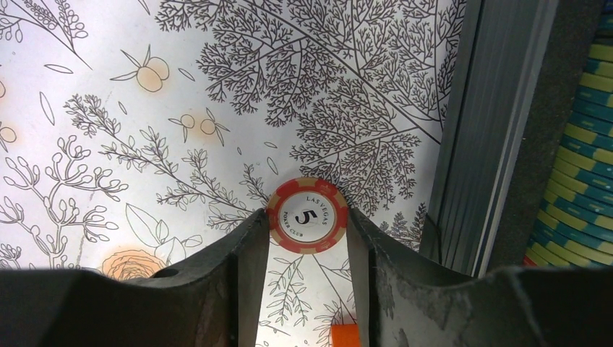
In this image, the depth of the spot at pixel (583, 170) is roughly 8.5 centimetres.
Along the camera's viewing axis, the spot at pixel (499, 165) is 9.2 centimetres out.
Going straight from the spot at pixel (583, 170) to the spot at pixel (356, 275) covers 7.4 centimetres.
In terms of distance to the camera, between the spot at pixel (514, 235) and the spot at pixel (270, 195) the larger belongs to the spot at pixel (270, 195).
Between the spot at pixel (379, 324) and the spot at pixel (333, 60), the one lying at greater depth is the spot at pixel (333, 60).
Between the spot at pixel (333, 60) and the spot at pixel (270, 195), the distance is 6.6 centimetres.
